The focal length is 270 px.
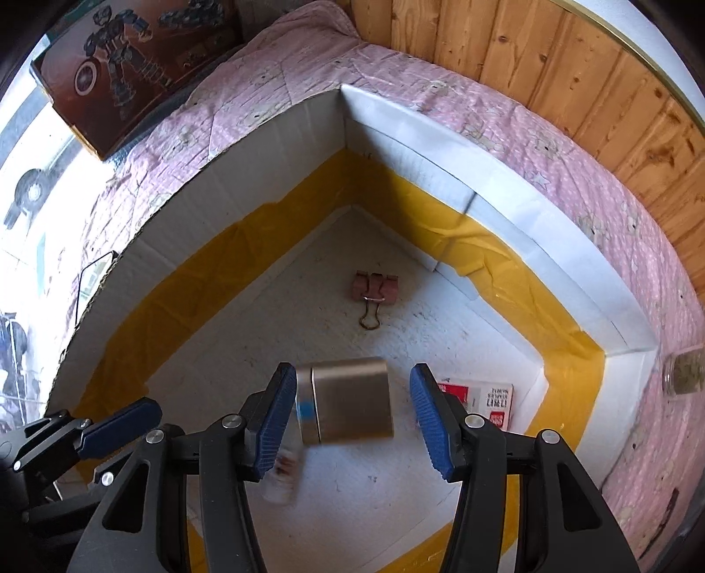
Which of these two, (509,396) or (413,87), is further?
(413,87)

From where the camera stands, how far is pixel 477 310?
189mm

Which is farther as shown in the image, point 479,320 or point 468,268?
point 479,320

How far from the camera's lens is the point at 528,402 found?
0.161 m

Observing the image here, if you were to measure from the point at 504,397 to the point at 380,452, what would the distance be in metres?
0.096

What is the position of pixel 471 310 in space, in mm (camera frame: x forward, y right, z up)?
(194, 91, -9)

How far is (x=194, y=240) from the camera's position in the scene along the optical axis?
0.387 feet

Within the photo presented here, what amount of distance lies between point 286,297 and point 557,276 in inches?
7.12

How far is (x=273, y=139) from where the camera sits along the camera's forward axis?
0.113 m

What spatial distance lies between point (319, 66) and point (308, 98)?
0.347 m

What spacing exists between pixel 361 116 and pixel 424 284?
0.420 ft

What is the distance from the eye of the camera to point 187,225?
108 millimetres

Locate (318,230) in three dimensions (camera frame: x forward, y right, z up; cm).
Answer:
(21.1, -2.7, 5.5)

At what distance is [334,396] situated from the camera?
13.8 cm

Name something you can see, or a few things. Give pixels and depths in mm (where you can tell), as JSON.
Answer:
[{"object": "pink binder clip", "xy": [375, 287], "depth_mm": 195}, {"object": "dark picture box", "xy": [124, 66]}, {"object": "silver tin", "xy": [353, 401], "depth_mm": 137}, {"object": "wooden wall panel", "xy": [573, 66]}, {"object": "red-and-white card", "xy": [485, 401], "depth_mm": 160}, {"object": "white cardboard box", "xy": [247, 176], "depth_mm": 118}]

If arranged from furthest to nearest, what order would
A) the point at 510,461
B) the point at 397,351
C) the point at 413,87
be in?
the point at 413,87 → the point at 397,351 → the point at 510,461

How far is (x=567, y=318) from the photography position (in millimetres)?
117

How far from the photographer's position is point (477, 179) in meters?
0.105
